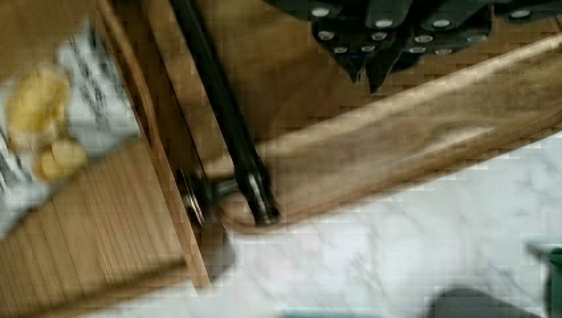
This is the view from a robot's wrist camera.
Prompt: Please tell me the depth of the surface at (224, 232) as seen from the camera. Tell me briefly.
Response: From the lens, the surface at (224, 232) is about 39.0 cm away.

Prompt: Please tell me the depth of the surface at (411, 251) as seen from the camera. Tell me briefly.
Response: From the lens, the surface at (411, 251) is about 39.7 cm away.

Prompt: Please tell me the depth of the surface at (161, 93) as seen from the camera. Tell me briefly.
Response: From the lens, the surface at (161, 93) is about 35.6 cm away.

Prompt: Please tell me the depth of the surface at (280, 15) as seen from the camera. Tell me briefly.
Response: From the lens, the surface at (280, 15) is about 41.4 cm away.

